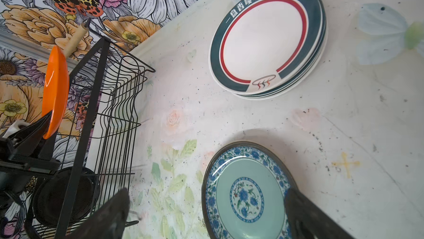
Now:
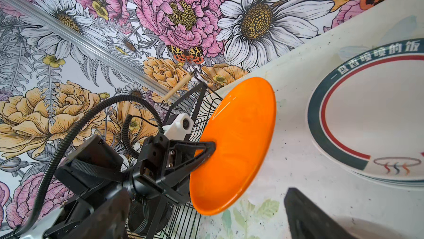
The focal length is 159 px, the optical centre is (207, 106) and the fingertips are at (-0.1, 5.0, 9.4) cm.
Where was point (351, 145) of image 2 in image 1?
[239, 75]
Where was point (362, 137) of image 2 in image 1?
[246, 67]
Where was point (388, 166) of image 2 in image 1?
[259, 84]
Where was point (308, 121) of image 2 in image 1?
[211, 62]
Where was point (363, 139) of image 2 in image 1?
[246, 69]
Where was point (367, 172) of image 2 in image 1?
[248, 92]
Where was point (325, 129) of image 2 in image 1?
[223, 67]
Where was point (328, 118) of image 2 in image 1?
[225, 57]
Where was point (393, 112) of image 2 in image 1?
[263, 44]
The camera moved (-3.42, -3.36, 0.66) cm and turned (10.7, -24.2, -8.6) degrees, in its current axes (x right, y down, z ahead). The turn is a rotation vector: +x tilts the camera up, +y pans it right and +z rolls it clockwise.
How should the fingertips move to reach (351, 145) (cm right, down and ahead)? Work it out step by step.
In image 1: (239, 75)
Lens distortion: small, but non-square pixels can throw off triangulation
Depth ≈ 21.8 cm
Right of the camera ≈ 19.8 cm
Down from the camera ≈ 4.9 cm
From the fingertips = (right, down, depth) - fingertips = (19.8, 4.9, 21.8) - (-0.1, 5.0, 9.4) = (19.9, -0.1, 12.4) cm
Between the fingers? no
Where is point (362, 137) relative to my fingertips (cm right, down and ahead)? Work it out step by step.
In image 1: (246, 67)
Lens distortion: small, but non-square pixels can throw off triangulation
Depth ≈ 21.4 cm
Right of the camera ≈ 21.0 cm
Down from the camera ≈ 3.9 cm
From the fingertips = (right, down, depth) - fingertips = (21.0, 3.9, 21.4) - (-0.1, 5.0, 9.4) = (21.1, -1.1, 12.0) cm
Between the fingers? no
